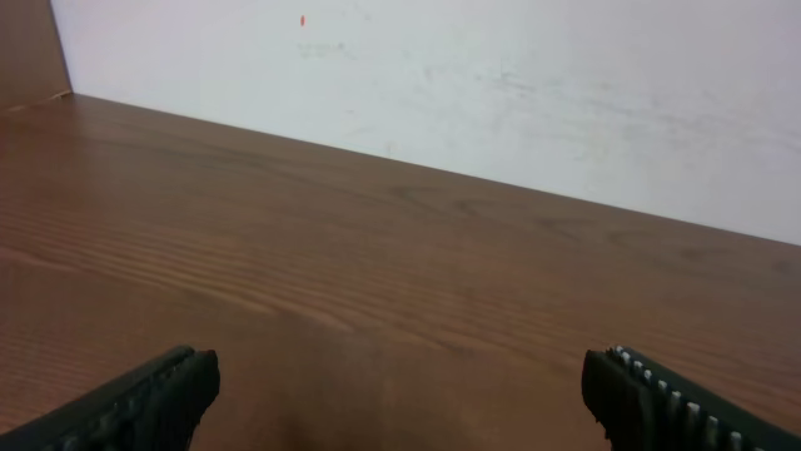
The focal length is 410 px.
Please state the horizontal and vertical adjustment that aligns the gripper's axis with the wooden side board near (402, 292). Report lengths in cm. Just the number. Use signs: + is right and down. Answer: [-0.1, 15.3]
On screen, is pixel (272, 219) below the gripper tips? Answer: no
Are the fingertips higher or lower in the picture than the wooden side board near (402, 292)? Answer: lower
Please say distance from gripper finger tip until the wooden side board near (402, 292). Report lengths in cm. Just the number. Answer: 29.2
